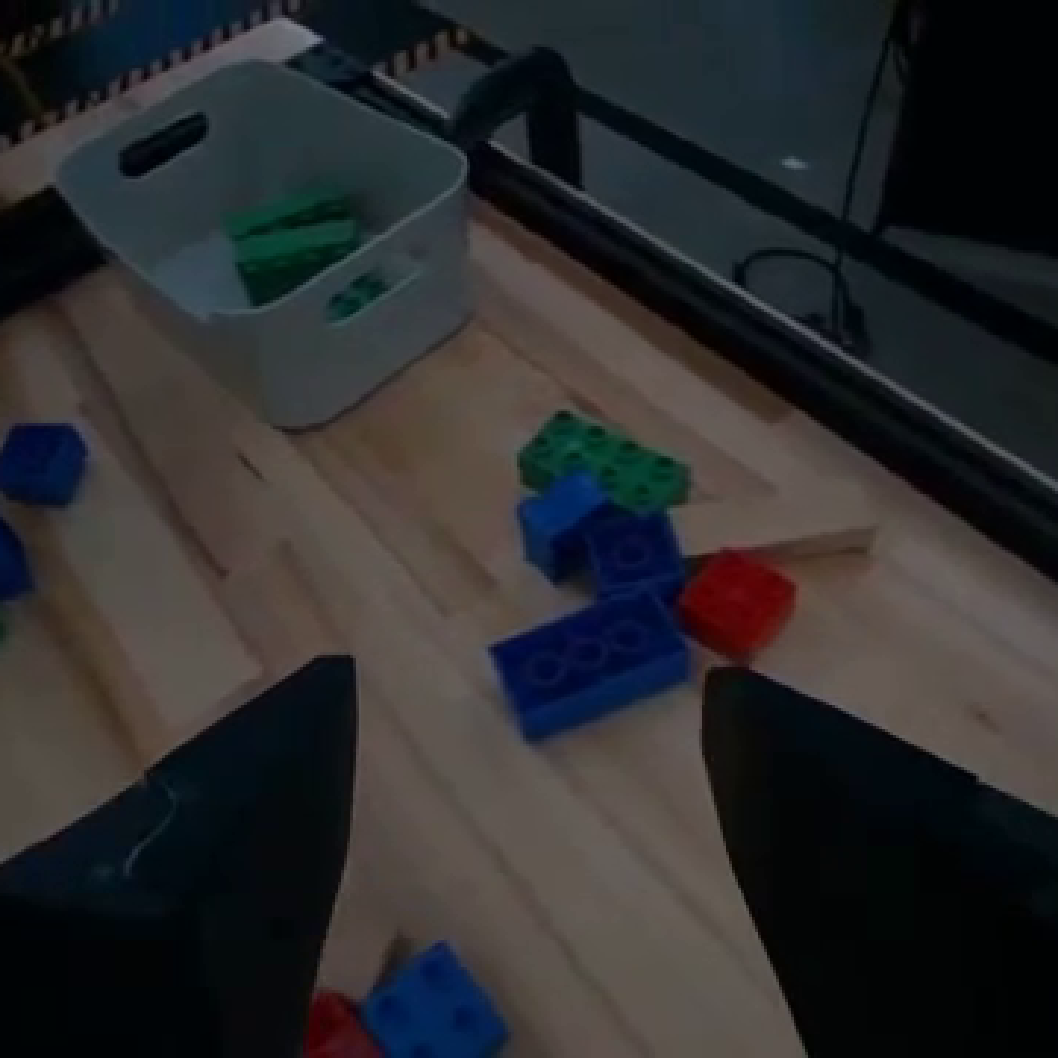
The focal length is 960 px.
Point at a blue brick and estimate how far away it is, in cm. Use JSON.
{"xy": [603, 656], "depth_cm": 33.7}
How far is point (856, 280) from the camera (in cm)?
168.2
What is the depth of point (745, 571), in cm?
35.2
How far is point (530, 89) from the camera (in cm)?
55.4
